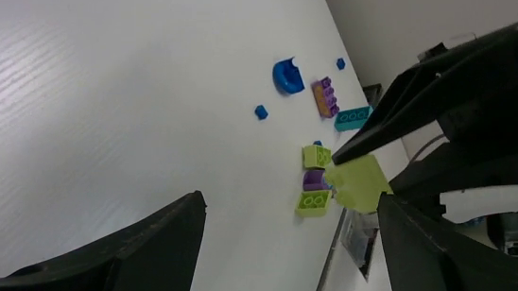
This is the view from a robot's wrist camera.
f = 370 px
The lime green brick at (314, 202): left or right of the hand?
right
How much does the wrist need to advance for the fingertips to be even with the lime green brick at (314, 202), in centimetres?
approx. 19.4 cm
